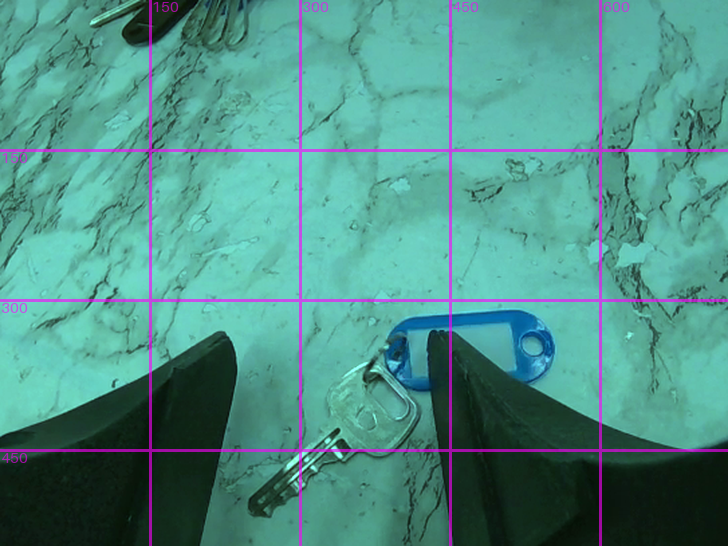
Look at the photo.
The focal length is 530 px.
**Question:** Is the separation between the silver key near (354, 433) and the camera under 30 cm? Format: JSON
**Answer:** {"estimate": true}

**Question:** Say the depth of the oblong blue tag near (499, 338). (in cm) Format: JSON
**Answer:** {"estimate_cm": 15.5}

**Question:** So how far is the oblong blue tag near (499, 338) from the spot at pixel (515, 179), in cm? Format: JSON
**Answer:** {"estimate_cm": 6.0}

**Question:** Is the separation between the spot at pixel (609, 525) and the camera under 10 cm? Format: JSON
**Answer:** {"estimate": true}

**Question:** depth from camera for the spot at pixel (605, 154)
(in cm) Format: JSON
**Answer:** {"estimate_cm": 18.3}

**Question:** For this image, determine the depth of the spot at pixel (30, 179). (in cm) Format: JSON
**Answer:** {"estimate_cm": 20.5}

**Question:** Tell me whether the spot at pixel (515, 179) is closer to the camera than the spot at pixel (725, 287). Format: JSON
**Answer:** {"estimate": false}

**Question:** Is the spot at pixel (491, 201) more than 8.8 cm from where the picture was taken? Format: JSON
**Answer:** {"estimate": true}

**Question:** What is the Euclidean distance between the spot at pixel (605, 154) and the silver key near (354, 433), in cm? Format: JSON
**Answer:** {"estimate_cm": 12.7}

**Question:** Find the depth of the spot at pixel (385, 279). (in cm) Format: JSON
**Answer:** {"estimate_cm": 16.9}

